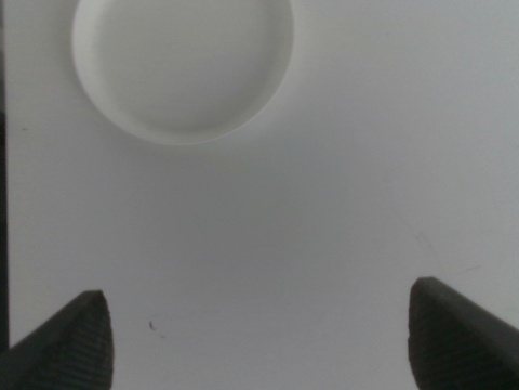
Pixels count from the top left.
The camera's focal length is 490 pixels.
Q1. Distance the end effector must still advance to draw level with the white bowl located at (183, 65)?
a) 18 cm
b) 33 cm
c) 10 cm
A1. b

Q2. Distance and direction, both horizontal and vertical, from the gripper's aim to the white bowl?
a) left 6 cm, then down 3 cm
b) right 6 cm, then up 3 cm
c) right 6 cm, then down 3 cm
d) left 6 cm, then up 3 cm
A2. d

